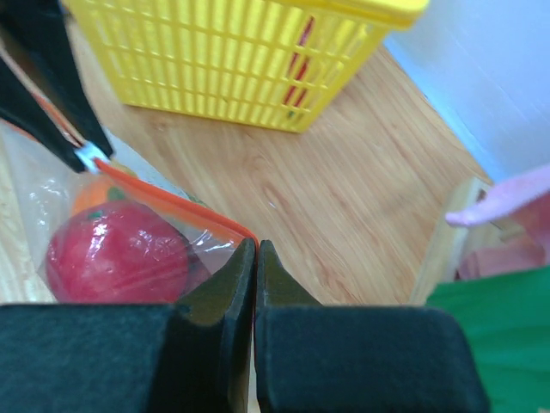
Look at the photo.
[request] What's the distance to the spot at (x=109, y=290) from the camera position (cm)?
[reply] 18.4
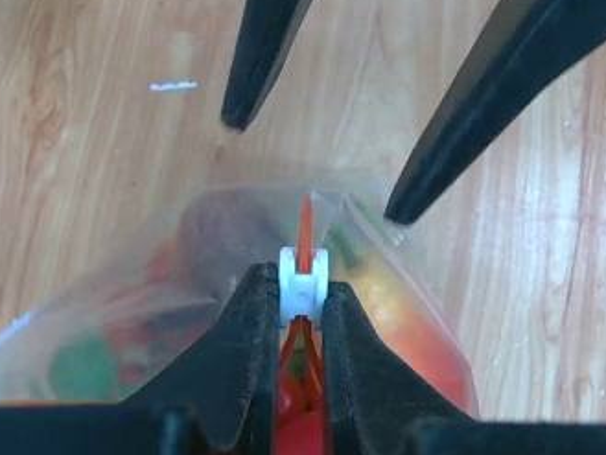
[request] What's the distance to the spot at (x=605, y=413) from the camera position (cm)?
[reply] 35.5
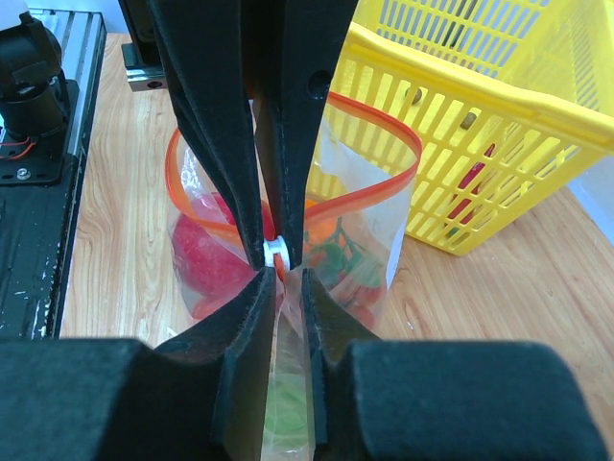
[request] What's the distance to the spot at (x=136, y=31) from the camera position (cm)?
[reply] 12.6
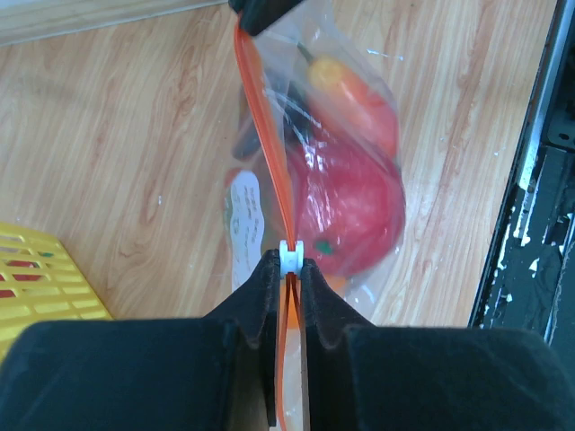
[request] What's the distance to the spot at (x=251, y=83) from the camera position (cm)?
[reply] 13.3
